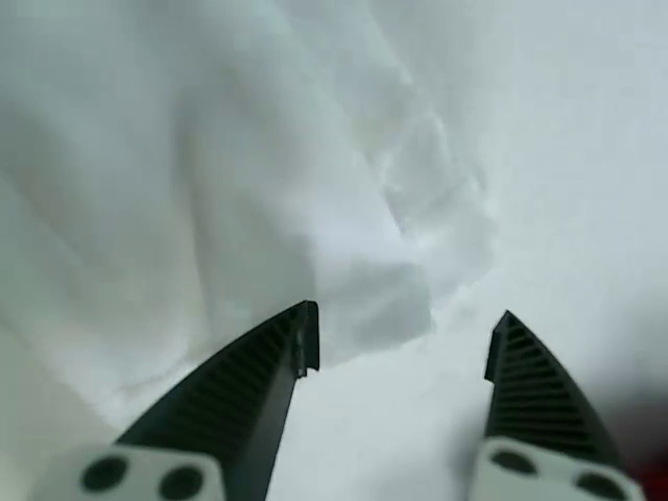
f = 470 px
The camera is separated from the spot at x=147, y=363 by 17cm.
The spot at x=420, y=346 appears at a camera distance of 17cm.
Measured from the camera, the closer of the spot at x=544, y=71 and the spot at x=216, y=470 is the spot at x=216, y=470.
The estimated depth of the spot at x=630, y=201 from the camera is 15cm.
Measured from the camera, the spot at x=401, y=91 is 13cm away.
The camera is separated from the spot at x=301, y=233 by 15cm.
